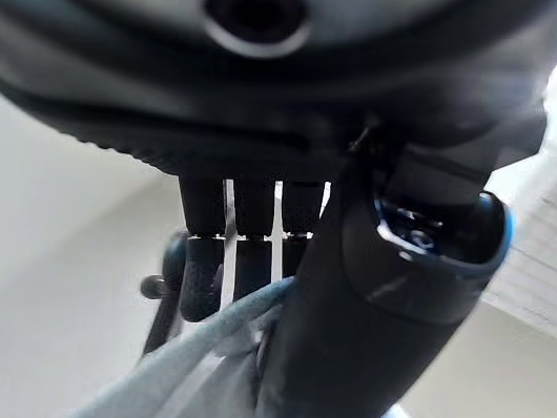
Less than 3.2 cm from the camera: is that where the spot at pixel x=220, y=136 is?
A. Yes B. No
-> B
What's the range from the camera to the spot at pixel x=183, y=259?
A. 14.7 cm B. 26.9 cm
-> A
Camera-to-spot at pixel x=364, y=247 range?
A. 13.3 cm B. 6.5 cm C. 1.5 cm D. 3.2 cm
-> B
Guess how far the spot at pixel x=384, y=299 is from the lens.
A. 10.8 cm B. 6.3 cm C. 3.7 cm D. 18.4 cm
-> B
Estimate the camera's range to the spot at pixel x=192, y=358.
A. 9.8 cm B. 17.9 cm
-> A
What is the Euclidean distance between the spot at pixel x=384, y=299 and the spot at pixel x=220, y=136?
A. 1.3 cm B. 8.8 cm C. 4.7 cm D. 2.5 cm
-> C
